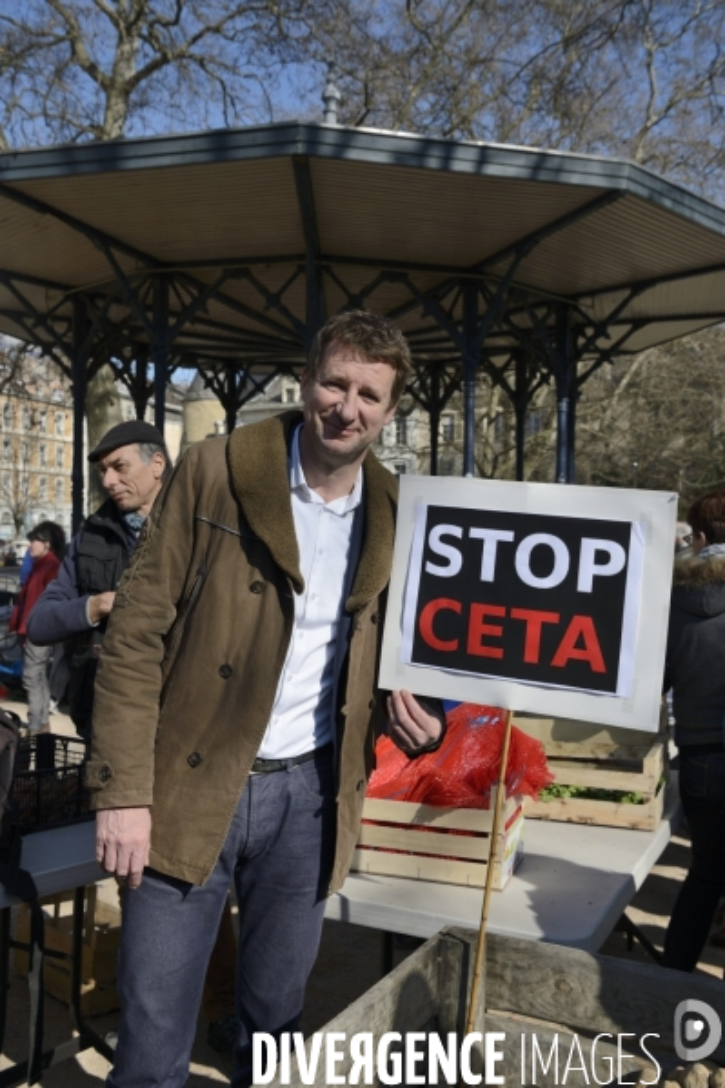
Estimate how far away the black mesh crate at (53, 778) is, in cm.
311.9
